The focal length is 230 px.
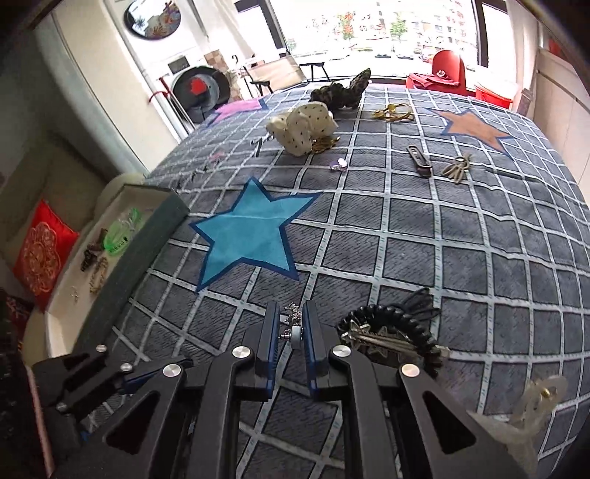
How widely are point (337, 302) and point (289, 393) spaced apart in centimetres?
6.5

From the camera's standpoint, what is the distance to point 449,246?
0.136 metres

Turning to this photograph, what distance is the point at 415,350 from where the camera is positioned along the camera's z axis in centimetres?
9.8

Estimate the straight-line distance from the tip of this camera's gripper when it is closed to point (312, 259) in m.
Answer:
0.049

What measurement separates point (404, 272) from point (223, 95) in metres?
1.954

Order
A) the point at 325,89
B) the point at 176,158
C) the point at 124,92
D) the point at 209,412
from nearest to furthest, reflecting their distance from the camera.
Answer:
1. the point at 209,412
2. the point at 325,89
3. the point at 176,158
4. the point at 124,92

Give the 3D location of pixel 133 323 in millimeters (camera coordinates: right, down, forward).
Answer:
(-154, 71, 179)

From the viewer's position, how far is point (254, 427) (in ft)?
0.350

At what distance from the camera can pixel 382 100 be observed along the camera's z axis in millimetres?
298

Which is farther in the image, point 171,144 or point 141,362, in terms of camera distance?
point 171,144

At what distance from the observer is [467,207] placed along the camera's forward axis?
0.146m

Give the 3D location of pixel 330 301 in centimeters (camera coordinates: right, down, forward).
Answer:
(2.7, 3.2, 14.2)

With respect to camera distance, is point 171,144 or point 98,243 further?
point 171,144

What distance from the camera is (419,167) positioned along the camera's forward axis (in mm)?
183

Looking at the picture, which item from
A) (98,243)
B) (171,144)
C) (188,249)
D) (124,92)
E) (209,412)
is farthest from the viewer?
(171,144)

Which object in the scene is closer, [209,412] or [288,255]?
[209,412]

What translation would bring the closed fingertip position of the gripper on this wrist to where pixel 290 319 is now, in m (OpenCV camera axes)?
(0.000, 0.006, 0.009)

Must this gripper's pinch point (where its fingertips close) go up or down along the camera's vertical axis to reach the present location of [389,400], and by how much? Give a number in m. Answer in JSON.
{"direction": "down", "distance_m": 0.017}

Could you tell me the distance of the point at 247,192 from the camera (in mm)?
231

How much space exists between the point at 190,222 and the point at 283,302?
0.149m

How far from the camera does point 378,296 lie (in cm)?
13.4

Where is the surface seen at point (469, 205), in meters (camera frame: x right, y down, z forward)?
(0.156, -0.040, 0.146)

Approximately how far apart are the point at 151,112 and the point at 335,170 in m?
1.209

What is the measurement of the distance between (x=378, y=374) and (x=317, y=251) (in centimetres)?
10.8

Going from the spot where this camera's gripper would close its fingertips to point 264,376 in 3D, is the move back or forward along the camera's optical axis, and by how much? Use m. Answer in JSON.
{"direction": "back", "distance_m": 0.058}

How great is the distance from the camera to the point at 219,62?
1.379 meters

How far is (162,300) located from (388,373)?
0.628 feet
